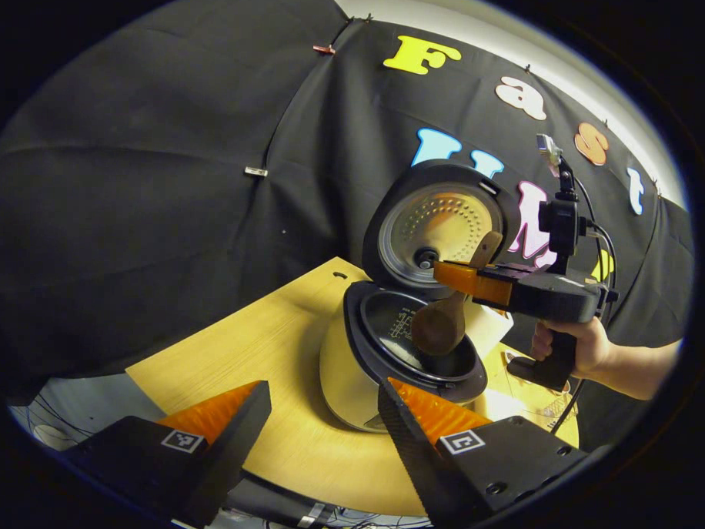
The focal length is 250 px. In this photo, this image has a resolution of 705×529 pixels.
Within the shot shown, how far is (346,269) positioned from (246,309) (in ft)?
1.388

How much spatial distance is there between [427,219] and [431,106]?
698mm

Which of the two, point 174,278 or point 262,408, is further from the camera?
point 174,278

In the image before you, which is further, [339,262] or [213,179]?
[339,262]

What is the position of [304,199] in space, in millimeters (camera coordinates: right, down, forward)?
(-172, -274, 860)

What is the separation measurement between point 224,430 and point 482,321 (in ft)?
2.024

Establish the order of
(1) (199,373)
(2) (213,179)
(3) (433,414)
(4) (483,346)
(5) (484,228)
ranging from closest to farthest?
(3) (433,414)
(1) (199,373)
(5) (484,228)
(4) (483,346)
(2) (213,179)

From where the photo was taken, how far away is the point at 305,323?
469 millimetres

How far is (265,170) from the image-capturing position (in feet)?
2.641

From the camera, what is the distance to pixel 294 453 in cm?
20.7

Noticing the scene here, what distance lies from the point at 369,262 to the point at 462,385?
0.245 metres

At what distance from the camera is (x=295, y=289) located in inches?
22.43

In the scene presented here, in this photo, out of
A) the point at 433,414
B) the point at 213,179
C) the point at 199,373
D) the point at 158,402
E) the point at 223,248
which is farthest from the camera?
the point at 223,248

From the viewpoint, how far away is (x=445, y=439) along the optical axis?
0.218 feet

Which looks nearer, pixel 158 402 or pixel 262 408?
pixel 262 408

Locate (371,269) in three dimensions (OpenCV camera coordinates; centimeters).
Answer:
(3.0, 1.0, 39.2)

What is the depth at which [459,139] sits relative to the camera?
27.80 inches

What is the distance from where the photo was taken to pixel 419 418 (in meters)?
0.092

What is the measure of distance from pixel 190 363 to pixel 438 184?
0.438m

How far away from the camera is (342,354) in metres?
0.265

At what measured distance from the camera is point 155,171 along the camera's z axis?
16.91 inches

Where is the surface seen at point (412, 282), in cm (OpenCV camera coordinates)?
(10.4, 3.5, 40.9)

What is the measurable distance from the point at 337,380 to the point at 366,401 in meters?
0.050
